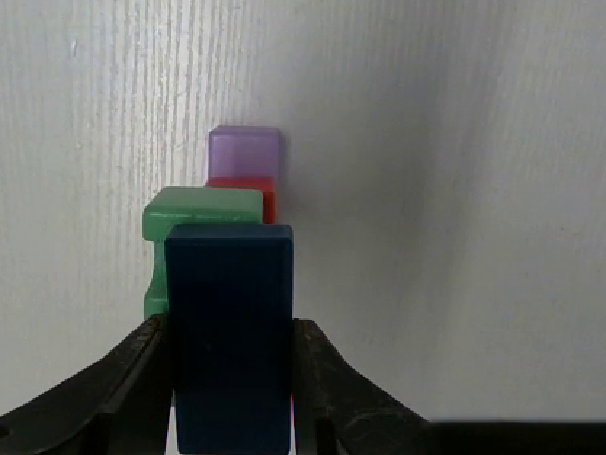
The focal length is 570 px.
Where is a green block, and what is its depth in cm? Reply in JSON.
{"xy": [179, 204], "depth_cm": 15.0}
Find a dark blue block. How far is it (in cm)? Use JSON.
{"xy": [230, 272], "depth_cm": 13.5}
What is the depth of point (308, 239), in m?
0.285
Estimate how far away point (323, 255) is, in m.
0.288
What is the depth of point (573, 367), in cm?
30.3
